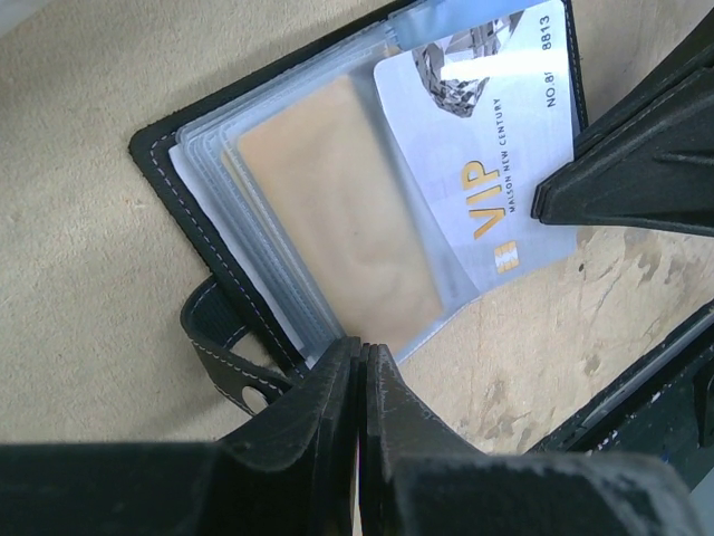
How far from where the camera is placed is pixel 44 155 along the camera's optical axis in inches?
4.50

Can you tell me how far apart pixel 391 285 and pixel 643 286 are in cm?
18.7

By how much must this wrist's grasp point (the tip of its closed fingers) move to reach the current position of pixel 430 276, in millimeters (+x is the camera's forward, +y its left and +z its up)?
(9, -23, 23)

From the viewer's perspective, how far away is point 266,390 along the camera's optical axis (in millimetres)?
117

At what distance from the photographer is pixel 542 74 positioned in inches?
5.24

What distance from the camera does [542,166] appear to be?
14.8 centimetres

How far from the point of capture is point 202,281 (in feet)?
0.46

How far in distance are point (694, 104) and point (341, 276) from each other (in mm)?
110

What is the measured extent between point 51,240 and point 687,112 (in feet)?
0.56

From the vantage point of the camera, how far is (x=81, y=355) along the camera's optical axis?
129mm

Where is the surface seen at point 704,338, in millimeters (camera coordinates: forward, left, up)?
(321, -246, -50)

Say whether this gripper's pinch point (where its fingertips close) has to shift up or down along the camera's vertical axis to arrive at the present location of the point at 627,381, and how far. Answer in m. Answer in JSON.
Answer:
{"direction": "down", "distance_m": 0.044}

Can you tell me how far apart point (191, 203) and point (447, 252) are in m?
0.08

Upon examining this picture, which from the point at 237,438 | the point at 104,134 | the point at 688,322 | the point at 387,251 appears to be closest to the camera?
the point at 237,438

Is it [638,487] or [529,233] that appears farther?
[529,233]

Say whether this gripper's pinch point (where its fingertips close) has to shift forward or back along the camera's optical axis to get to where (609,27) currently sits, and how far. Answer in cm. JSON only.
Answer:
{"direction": "forward", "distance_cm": 4.6}

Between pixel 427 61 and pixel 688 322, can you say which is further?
pixel 688 322

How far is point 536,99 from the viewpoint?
0.14 metres

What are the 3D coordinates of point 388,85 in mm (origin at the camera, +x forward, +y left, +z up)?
(128, -9, 49)

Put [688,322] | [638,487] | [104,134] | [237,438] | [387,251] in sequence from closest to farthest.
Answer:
[638,487] → [237,438] → [104,134] → [387,251] → [688,322]

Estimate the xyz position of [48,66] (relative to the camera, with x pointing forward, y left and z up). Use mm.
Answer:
(111, 69, 45)

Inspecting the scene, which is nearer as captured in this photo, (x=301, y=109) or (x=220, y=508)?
(x=220, y=508)

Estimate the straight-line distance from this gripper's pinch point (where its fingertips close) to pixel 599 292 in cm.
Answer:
15.6

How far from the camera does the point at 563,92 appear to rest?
0.14 m

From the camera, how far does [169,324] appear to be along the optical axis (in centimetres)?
13.8

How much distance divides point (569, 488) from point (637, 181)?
0.463 ft
